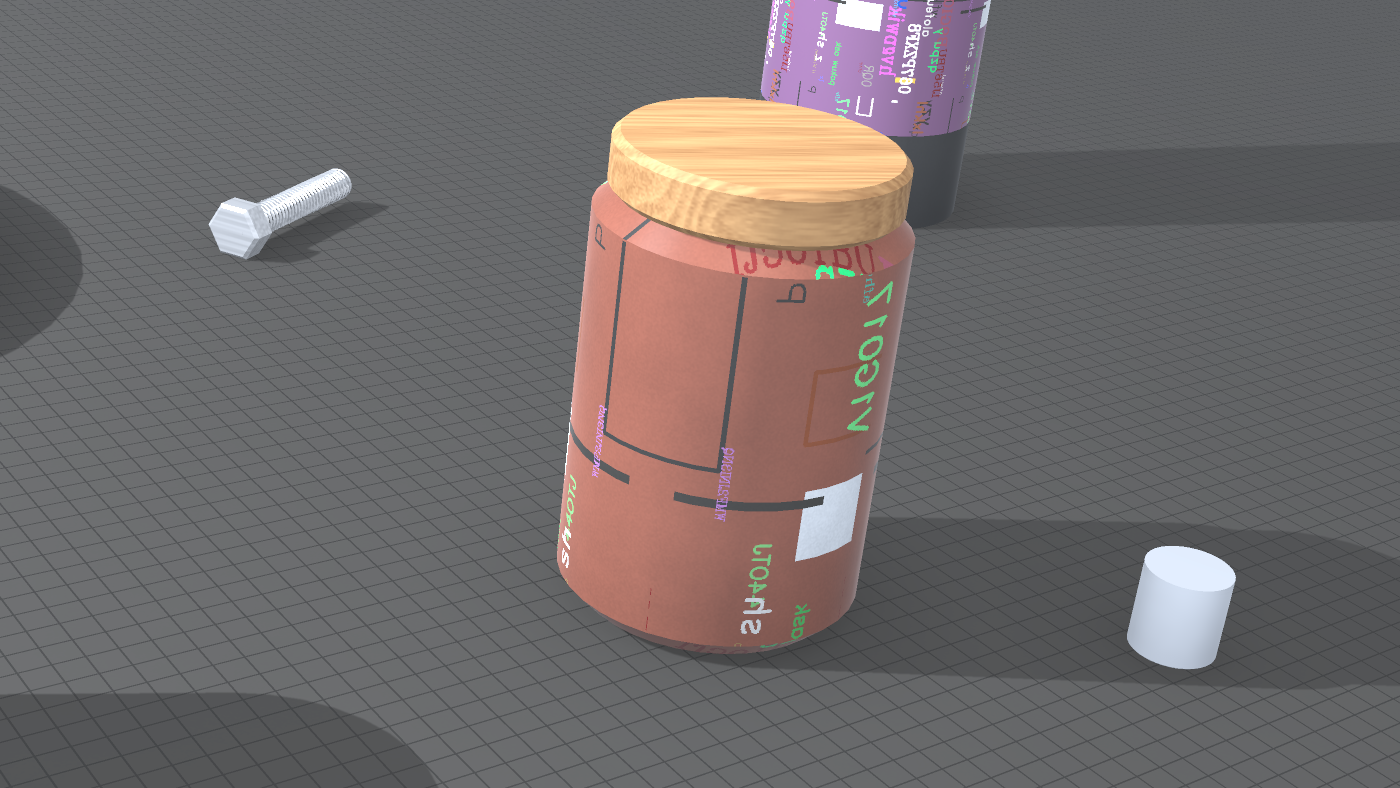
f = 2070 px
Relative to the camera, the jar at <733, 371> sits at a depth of 49.4 centimeters.
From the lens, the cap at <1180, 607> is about 54.7 centimeters away.
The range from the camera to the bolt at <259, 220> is 73.5 centimeters.
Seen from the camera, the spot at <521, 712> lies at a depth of 50.0 centimeters.
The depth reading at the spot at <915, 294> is 78.3 centimeters.
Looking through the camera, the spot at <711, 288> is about 48.7 centimeters away.
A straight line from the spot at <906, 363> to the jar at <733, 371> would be 23.7 centimeters long.
